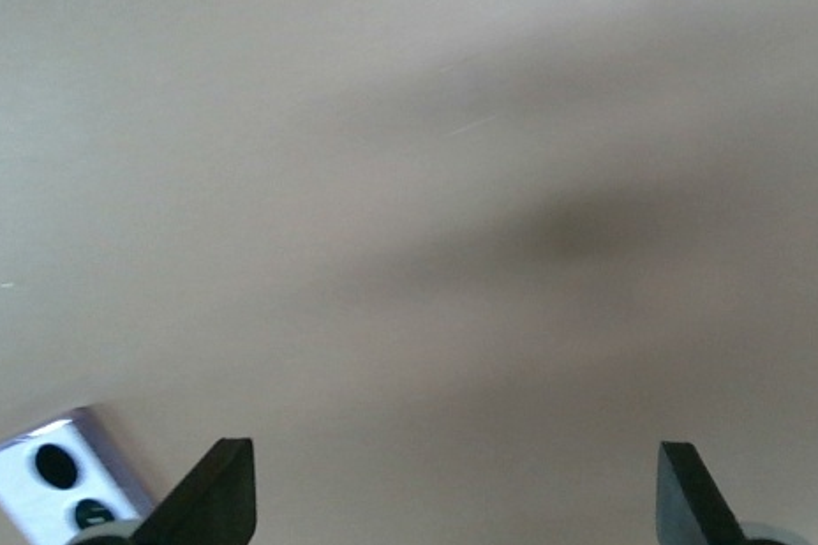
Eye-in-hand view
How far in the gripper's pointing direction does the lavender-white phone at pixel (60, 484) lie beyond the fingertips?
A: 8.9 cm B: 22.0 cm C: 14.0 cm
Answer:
B
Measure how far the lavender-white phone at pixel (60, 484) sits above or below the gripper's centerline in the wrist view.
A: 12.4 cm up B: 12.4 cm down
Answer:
B
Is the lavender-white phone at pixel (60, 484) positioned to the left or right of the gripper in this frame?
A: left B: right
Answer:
A
